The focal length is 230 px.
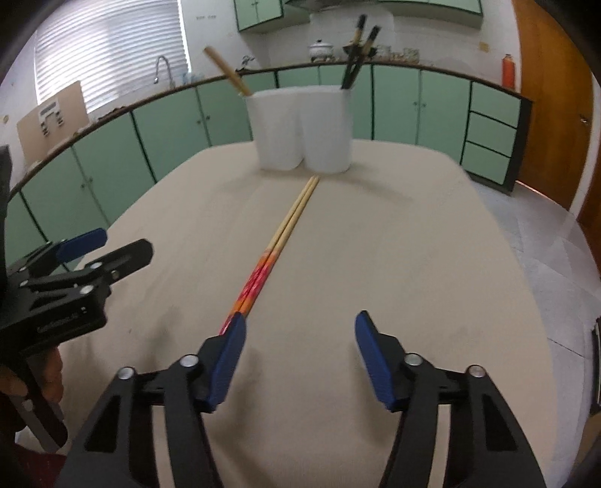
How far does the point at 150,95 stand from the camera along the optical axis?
4.170 feet

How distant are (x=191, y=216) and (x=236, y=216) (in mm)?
69

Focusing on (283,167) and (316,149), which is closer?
(316,149)

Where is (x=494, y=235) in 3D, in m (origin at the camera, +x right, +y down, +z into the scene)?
(0.216, -0.023, 0.189)

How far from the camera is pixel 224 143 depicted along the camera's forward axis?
160.7cm

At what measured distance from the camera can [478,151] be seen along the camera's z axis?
114.8cm

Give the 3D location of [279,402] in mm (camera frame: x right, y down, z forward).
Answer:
(-12, 85, 113)

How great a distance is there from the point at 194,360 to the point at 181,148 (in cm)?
169.5

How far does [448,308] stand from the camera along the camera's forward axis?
143 millimetres

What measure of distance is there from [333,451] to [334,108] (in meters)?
0.326

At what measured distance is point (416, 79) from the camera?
3.603ft

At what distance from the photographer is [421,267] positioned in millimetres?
174

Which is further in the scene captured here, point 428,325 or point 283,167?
point 283,167

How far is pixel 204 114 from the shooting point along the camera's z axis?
52.70 inches

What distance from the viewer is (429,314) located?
0.143m

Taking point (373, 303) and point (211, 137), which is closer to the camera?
point (373, 303)

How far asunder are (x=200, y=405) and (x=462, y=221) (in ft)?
0.914

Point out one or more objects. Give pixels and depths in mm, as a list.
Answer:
- table [413, 244]: 194 mm
- white holder [304, 127]: 278 mm
